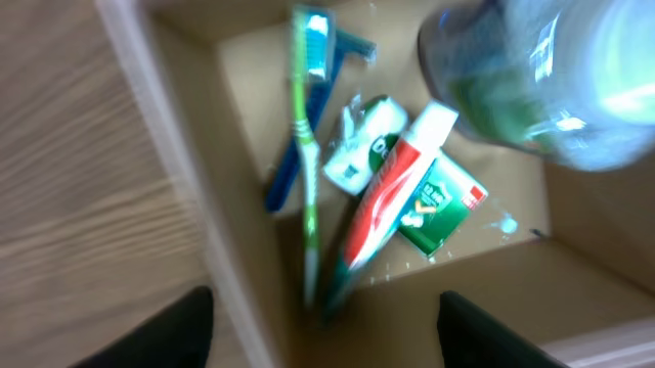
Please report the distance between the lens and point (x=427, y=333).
187 millimetres
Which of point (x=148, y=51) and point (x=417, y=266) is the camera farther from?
point (x=417, y=266)
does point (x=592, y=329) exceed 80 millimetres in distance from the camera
yes
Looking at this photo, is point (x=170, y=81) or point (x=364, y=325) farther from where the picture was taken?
point (x=364, y=325)
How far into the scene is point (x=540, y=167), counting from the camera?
222 millimetres
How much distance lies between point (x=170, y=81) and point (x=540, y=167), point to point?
226 millimetres
